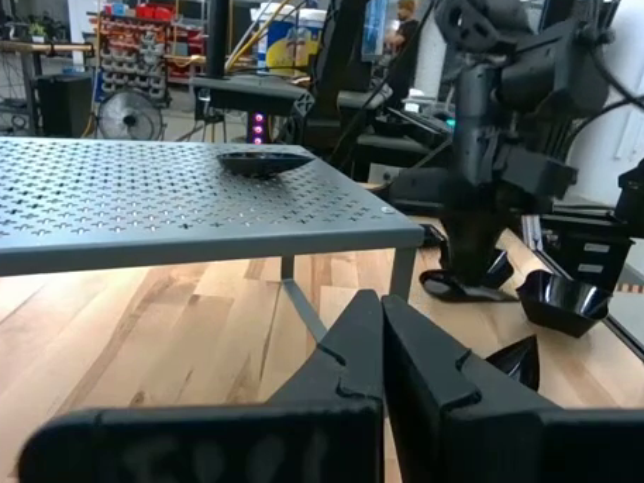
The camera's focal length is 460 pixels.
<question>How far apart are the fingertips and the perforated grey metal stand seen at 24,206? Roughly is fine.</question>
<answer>approx. 221 mm</answer>
